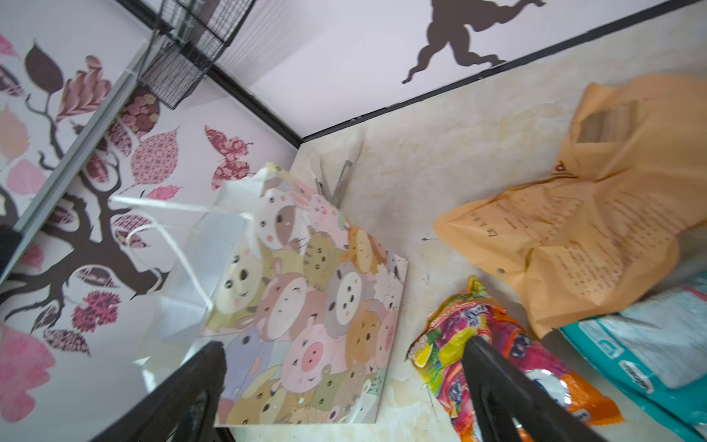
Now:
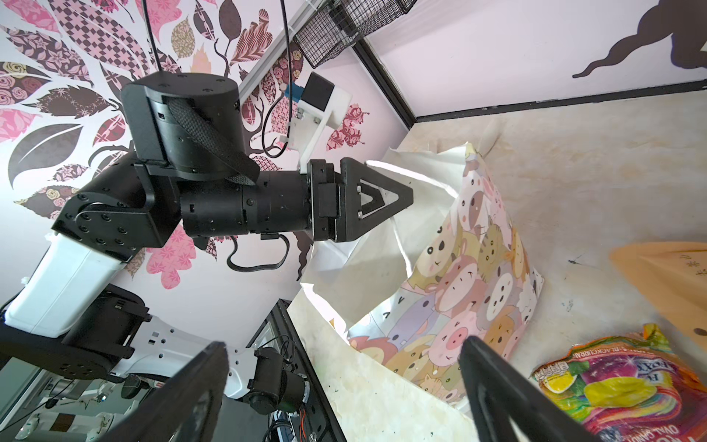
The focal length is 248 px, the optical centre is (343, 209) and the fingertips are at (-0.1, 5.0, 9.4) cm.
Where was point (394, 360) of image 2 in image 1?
[235, 413]
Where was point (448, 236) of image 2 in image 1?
[251, 262]
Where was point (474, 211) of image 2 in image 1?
[284, 227]
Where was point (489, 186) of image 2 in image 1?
[303, 197]
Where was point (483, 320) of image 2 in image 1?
[336, 327]
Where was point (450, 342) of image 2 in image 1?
[306, 363]
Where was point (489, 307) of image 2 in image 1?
[338, 311]
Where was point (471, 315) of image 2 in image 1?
[318, 327]
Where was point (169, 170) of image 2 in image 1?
out of view
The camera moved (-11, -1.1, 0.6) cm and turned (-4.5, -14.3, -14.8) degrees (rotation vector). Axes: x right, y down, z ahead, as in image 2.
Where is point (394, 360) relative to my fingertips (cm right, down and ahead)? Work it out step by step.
Same point in image 1: (235, 413)
Lens distortion: small
Without the rotation = (235, 413) rotated by (4.5, 14.3, 14.8) degrees = (267, 345)
Parallax in x = 267 - 394 = -127 px
Pixels from centre = 267 - 343 = -76 px
Depth = (focal length * move right - pixels from centre * move ahead) / parallax = (248 * (-11) - (-76) * 0.6) / (-127) = (-2728 - (-45.6)) / (-127) = -2682.4 / (-127) = 21.1 cm
Right of the camera ~ 4.4 cm
Down from the camera ~ 12.0 cm
From the fingertips = (right, down, depth) - fingertips = (4.4, 12.0, 21.1) - (-0.1, 5.0, 9.4) = (4.5, 7.0, 11.7) cm
Would closing now pinch that exact spot? no
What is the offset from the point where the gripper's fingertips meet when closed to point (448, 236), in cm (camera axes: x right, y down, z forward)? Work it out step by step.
Same point in image 1: (251, 262)
Lens distortion: small
Without the rotation = (251, 262) rotated by (4.5, 14.3, 14.8) degrees = (310, 224)
Parallax in x = 310 - 448 = -138 px
Pixels from centre = 310 - 343 = -33 px
Depth = (focal length * move right - pixels from centre * move ahead) / parallax = (248 * (-11) - (-33) * 0.6) / (-138) = (-2728 - (-19.8)) / (-138) = -2708.2 / (-138) = 19.6 cm
Right of the camera ~ 8.4 cm
Down from the camera ~ 2.0 cm
From the fingertips = (right, down, depth) - fingertips = (8.4, 2.0, 19.6) - (-0.1, 5.0, 9.4) = (8.5, -3.0, 10.2) cm
Would closing now pinch that exact spot? no
